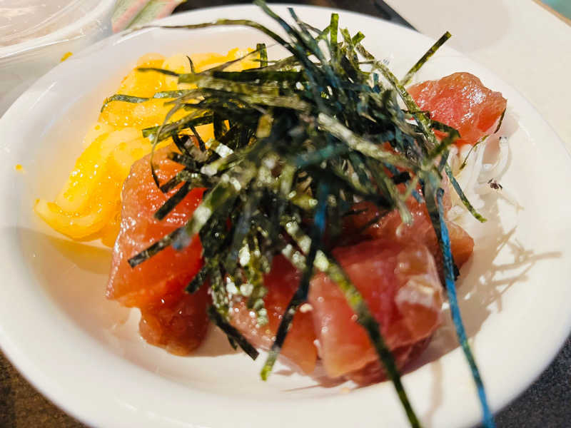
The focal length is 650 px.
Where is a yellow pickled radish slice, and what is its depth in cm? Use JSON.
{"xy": [98, 192], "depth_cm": 17.0}
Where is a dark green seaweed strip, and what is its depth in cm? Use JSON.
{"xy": [302, 282], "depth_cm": 13.0}
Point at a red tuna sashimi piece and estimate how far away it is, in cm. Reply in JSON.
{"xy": [160, 267], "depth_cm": 14.4}
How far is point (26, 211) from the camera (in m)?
0.162
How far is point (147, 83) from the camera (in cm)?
19.0
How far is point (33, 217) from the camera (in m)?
0.162
